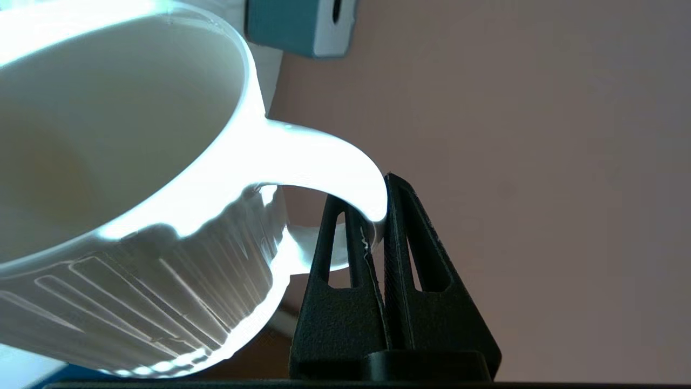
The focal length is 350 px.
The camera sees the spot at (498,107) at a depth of 418 mm.
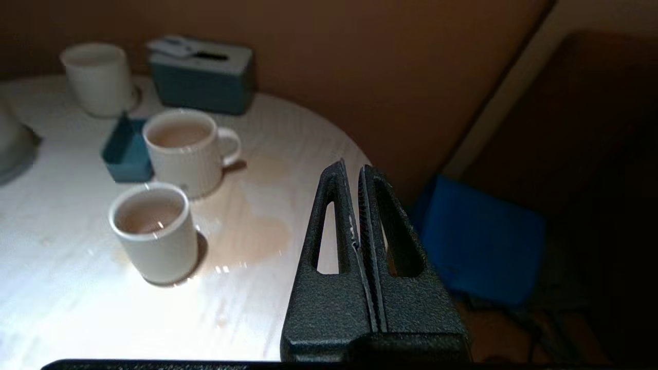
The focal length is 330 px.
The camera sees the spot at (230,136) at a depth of 483 mm.
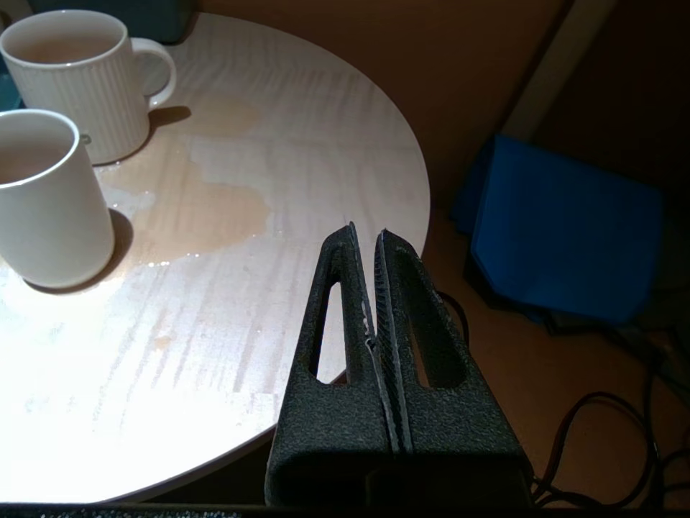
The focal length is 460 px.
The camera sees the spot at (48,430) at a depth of 256 mm.
